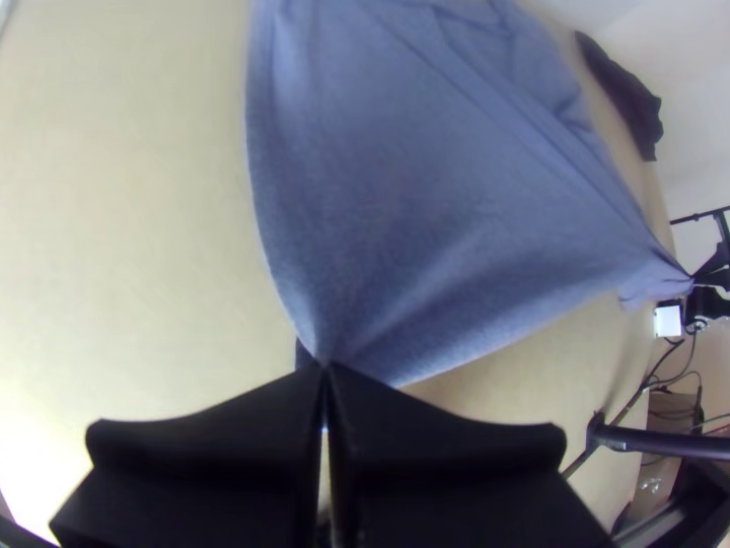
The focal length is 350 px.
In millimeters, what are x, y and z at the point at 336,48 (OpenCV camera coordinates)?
(-20, -203, 267)

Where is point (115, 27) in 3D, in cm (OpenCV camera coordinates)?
(-20.4, -21.6, 18.5)

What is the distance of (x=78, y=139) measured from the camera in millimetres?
170

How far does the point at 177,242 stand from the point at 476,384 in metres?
0.253

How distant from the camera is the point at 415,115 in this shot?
0.295 m

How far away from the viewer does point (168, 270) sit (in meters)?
0.192

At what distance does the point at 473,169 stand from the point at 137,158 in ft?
0.935

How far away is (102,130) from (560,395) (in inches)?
19.20

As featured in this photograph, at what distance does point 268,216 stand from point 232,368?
0.102 metres

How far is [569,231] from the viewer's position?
14.24 inches

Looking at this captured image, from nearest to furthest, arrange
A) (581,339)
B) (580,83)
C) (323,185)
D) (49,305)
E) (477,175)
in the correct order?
(49,305) → (323,185) → (477,175) → (581,339) → (580,83)

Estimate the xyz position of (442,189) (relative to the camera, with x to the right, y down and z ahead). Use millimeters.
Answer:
(69, -73, 294)

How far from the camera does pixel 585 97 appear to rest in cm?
49.1

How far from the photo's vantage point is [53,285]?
0.156 m

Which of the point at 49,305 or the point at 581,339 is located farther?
the point at 581,339

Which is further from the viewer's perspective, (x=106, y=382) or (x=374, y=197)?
(x=374, y=197)

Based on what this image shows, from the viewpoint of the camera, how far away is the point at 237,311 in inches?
8.15

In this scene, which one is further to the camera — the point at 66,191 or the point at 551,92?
the point at 551,92

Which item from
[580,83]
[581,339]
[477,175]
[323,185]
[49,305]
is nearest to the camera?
[49,305]

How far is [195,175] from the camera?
0.675ft

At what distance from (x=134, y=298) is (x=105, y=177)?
0.086 meters

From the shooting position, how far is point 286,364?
21.4cm

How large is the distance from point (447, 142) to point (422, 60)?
97mm
